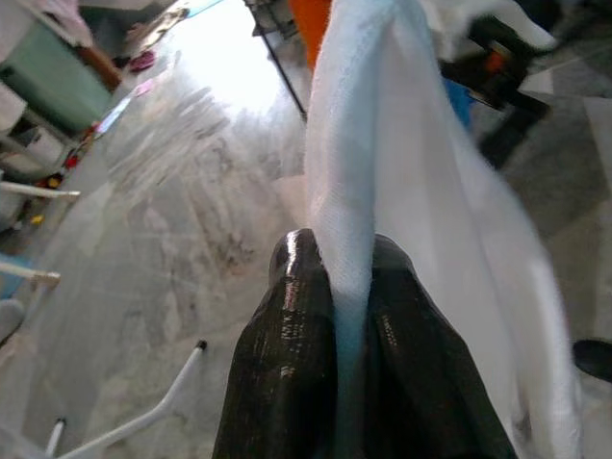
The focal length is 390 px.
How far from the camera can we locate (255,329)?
61 mm

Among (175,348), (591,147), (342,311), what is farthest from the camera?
(175,348)

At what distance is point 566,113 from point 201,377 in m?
1.224

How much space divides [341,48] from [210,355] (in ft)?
3.688

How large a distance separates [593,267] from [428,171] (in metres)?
0.955

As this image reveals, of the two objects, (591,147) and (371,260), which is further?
(591,147)

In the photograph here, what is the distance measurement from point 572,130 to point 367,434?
1208mm

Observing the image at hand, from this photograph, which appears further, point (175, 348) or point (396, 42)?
point (175, 348)

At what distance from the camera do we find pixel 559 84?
109.9 centimetres

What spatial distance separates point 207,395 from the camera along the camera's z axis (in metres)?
1.029

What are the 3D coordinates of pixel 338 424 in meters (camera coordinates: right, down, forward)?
(0.005, 0.032, 0.064)

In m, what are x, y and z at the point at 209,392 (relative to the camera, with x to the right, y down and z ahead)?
(-0.254, 0.429, 1.033)

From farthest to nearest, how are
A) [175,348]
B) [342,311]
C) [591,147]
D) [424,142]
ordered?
1. [175,348]
2. [591,147]
3. [424,142]
4. [342,311]

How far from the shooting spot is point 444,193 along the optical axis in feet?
0.418

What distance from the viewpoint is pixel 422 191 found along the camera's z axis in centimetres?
12.3

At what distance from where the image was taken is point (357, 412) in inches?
2.53

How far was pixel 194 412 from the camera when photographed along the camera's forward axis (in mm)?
1019

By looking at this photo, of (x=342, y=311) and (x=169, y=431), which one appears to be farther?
(x=169, y=431)

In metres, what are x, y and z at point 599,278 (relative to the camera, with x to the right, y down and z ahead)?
(0.645, 0.108, 0.843)

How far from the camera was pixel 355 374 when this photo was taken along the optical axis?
64mm

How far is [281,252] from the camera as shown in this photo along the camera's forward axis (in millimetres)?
75
